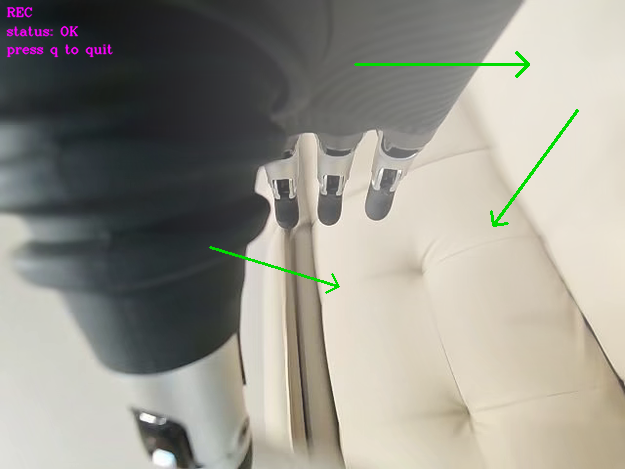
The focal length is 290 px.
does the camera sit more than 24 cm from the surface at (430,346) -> yes
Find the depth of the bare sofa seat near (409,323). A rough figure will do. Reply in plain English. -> Looks like 46 cm.
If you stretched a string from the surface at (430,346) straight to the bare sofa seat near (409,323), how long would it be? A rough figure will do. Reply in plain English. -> Just about 4 cm.
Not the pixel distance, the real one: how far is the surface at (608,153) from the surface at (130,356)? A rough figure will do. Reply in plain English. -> About 40 cm.
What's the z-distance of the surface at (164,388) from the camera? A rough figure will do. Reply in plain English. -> The depth is 7 cm.
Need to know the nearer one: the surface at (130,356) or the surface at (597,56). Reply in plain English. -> The surface at (130,356) is nearer the lens.
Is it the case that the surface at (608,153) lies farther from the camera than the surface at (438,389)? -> no
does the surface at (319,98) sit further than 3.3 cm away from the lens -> yes
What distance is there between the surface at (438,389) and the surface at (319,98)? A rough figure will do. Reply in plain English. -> My estimate is 45 cm.
